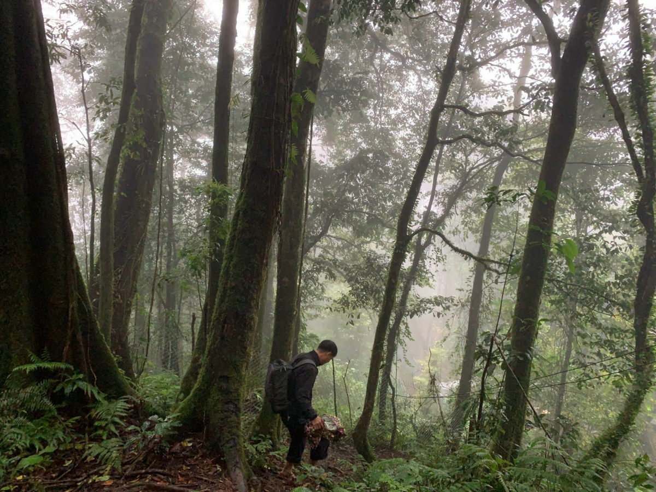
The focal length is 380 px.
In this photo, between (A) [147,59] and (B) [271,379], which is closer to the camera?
(B) [271,379]

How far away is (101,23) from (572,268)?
9.09 meters

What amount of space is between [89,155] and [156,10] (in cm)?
418

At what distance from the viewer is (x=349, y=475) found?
16.2ft

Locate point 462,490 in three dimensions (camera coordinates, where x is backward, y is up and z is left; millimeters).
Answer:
(-3072, -1987, -1095)

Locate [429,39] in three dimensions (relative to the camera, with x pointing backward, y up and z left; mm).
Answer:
(-14578, 7954, -3929)

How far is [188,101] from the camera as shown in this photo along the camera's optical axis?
610 inches

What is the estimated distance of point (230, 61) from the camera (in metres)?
5.93

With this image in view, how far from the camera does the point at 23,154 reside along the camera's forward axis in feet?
10.2

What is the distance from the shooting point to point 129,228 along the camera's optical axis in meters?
6.70

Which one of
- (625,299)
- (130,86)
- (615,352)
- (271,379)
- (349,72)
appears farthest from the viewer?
(349,72)

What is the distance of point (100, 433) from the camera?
122 inches

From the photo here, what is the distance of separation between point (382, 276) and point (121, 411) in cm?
1033

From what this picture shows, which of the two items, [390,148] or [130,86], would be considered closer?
[130,86]

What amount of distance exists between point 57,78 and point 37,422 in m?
40.1

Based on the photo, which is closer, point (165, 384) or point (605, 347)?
point (165, 384)

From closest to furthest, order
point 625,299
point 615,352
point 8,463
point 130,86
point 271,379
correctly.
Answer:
point 8,463 → point 271,379 → point 130,86 → point 615,352 → point 625,299

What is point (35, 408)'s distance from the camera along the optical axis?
2865 millimetres

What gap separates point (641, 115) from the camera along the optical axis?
201 inches

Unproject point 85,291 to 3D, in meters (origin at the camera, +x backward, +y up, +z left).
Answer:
(-3.48, -0.42, 2.24)

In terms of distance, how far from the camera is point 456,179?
596 inches

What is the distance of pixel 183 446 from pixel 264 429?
1930mm

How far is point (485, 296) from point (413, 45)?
36.2 feet
